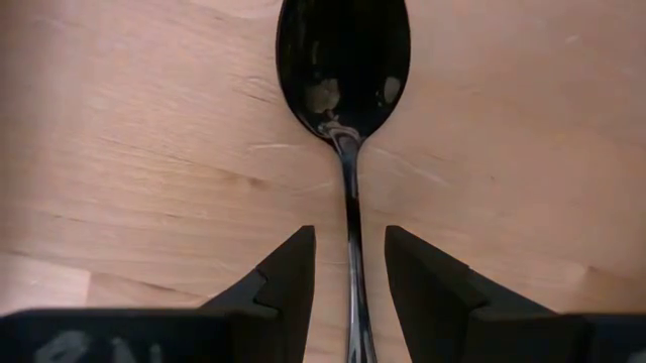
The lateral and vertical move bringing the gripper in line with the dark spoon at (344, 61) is 0 cm left and 6 cm up.
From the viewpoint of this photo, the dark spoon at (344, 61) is 10 cm away.
